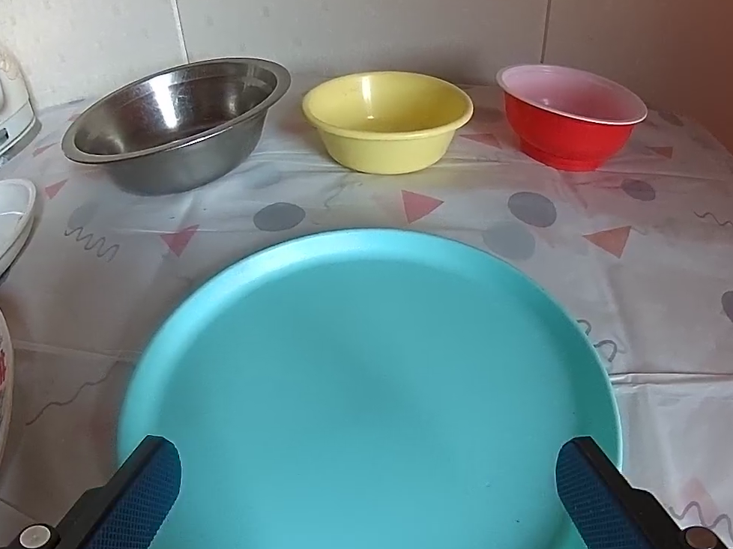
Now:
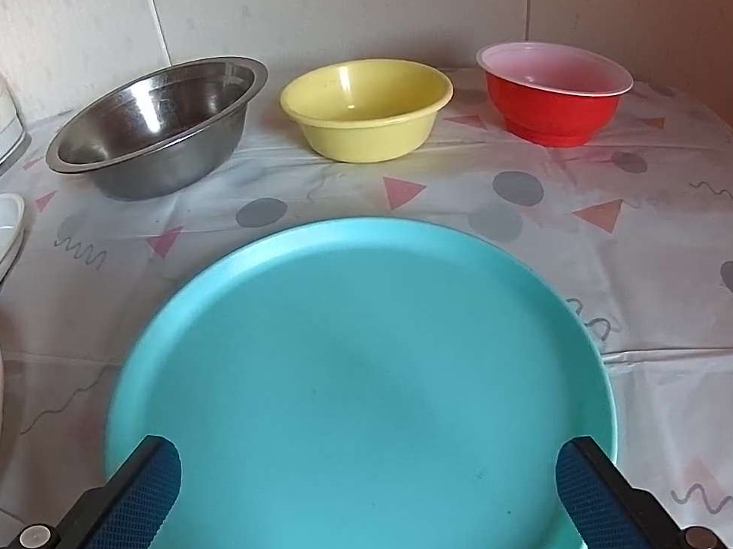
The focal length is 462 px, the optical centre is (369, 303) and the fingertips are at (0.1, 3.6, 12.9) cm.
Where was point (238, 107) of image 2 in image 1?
[260, 110]
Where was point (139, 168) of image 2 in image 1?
[155, 164]
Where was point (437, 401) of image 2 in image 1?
[450, 413]
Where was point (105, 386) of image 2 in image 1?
[116, 382]
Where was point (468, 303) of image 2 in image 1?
[481, 319]
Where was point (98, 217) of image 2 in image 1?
[111, 209]
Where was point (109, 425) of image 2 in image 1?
[120, 422]
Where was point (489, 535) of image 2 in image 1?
[497, 544]
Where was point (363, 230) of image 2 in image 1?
[379, 241]
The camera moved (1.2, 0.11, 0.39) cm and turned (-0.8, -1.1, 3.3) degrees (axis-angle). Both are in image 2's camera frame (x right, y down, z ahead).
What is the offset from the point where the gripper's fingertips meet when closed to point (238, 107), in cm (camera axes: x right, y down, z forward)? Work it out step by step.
Match in image 1: (260, 110)
Lens distortion: too large to triangulate
Depth ≈ 26.0 cm
Right of the camera ≈ -8.1 cm
Down from the camera ≈ -12.2 cm
Offset = (right, down, depth) - fingertips = (-8.1, -12.2, 26.0) - (0.1, 3.6, 12.9) = (-8.2, -15.8, 13.1) cm
Between the fingers? no
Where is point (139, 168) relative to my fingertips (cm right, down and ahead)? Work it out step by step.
Match in image 1: (155, 164)
Lens distortion: too large to triangulate
Depth ≈ 25.2 cm
Right of the camera ≈ -14.2 cm
Down from the camera ≈ -8.3 cm
Offset = (right, down, depth) - fingertips = (-14.2, -8.3, 25.2) - (0.1, 3.6, 12.9) = (-14.3, -11.9, 12.3) cm
Between the fingers? no
